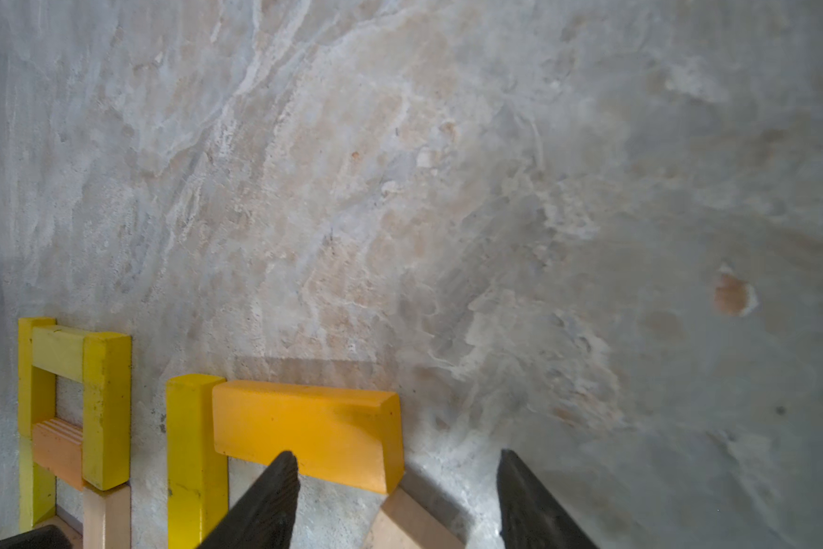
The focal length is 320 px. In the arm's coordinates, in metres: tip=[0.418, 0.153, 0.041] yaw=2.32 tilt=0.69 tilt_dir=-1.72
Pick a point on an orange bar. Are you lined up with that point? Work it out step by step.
Orange bar: at (56, 436)
Where the gripper would land if lowered vertically: (426, 432)
Offset right in the picture ≈ -0.287 m
Offset up in the picture ≈ -0.047 m
Picture right, in the arm's axes = (cos(yaw), sin(yaw)) = (cos(2.32), sin(2.32)) = (-0.681, 0.732)
Picture up, in the arm's axes = (-sin(yaw), cos(yaw)) = (-0.732, -0.681)
Move = offset right · picture right + offset up · picture up = -0.287 · (-0.681, 0.732) + (-0.047) · (-0.732, -0.681) = (0.230, -0.178) m
Target = tip + move = (0.418, 0.153) + (0.230, -0.178) = (0.648, -0.025) m
Length of the move = √(0.230² + (-0.178)²) = 0.291 m
Lined up (within 0.02 m)? 0.291 ≥ 0.02, so no
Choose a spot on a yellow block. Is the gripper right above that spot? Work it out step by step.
Yellow block: at (338, 428)
Where the gripper would land if lowered vertically: (426, 432)
Offset right in the picture ≈ -0.028 m
Offset up in the picture ≈ 0.003 m
Picture right, in the arm's axes = (cos(yaw), sin(yaw)) = (cos(2.32), sin(2.32)) = (-0.681, 0.732)
Picture up, in the arm's axes = (-sin(yaw), cos(yaw)) = (-0.732, -0.681)
Move = offset right · picture right + offset up · picture up = -0.028 · (-0.681, 0.732) + 0.003 · (-0.732, -0.681) = (0.017, -0.023) m
Target = tip + move = (0.418, 0.153) + (0.017, -0.023) = (0.435, 0.130) m
Length of the move = √(0.017² + (-0.023)²) = 0.029 m
Lined up (within 0.02 m)? 0.029 ≥ 0.02, so no
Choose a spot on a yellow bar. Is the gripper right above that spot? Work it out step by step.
Yellow bar: at (107, 346)
Where the gripper would land if lowered vertically: (426, 432)
Offset right in the picture ≈ -0.208 m
Offset up in the picture ≈ 0.020 m
Picture right, in the arm's axes = (cos(yaw), sin(yaw)) = (cos(2.32), sin(2.32)) = (-0.681, 0.732)
Picture up, in the arm's axes = (-sin(yaw), cos(yaw)) = (-0.732, -0.681)
Move = offset right · picture right + offset up · picture up = -0.208 · (-0.681, 0.732) + 0.020 · (-0.732, -0.681) = (0.127, -0.166) m
Target = tip + move = (0.418, 0.153) + (0.127, -0.166) = (0.545, -0.013) m
Length of the move = √(0.127² + (-0.166)²) = 0.209 m
Lined up (within 0.02 m)? 0.209 ≥ 0.02, so no
